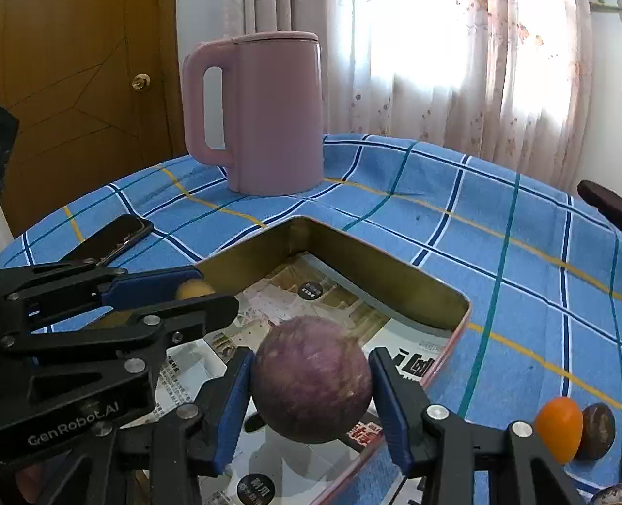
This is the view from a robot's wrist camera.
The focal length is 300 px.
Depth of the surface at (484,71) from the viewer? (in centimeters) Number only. 95.0
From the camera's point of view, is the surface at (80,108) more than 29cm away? Yes
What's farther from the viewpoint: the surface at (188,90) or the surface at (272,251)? surface at (188,90)
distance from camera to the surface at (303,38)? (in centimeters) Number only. 28.7
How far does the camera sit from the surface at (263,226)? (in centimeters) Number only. 30.2
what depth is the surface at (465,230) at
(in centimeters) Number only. 30.1
